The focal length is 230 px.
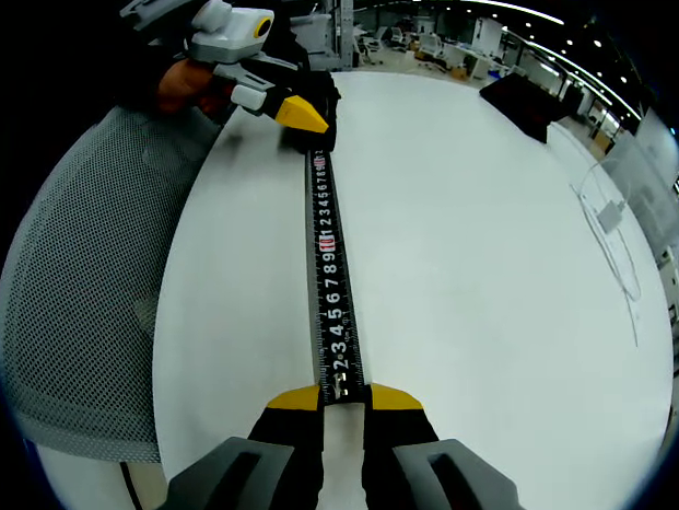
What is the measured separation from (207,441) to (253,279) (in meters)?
0.122

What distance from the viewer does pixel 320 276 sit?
5.58 inches

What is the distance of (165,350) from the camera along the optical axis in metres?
0.126

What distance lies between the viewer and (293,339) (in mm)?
135

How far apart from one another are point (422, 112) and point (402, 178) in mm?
184

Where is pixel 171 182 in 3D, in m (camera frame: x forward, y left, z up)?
(0.221, 0.207, 0.094)

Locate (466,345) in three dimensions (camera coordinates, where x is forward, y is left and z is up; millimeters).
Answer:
(129, -85, -59)

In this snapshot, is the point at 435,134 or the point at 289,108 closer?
the point at 289,108

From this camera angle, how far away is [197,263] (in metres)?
0.163

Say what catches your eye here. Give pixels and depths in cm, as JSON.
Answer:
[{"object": "blade", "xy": [329, 266], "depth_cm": 14.7}]

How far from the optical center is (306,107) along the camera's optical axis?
192 mm

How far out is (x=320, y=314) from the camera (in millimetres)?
124

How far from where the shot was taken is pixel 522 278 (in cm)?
15.3

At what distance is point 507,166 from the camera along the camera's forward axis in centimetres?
23.3

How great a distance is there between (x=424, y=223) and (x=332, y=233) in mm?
77

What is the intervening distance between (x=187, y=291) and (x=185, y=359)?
0.173ft

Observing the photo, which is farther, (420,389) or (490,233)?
(490,233)

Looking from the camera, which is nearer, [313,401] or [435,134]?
[313,401]
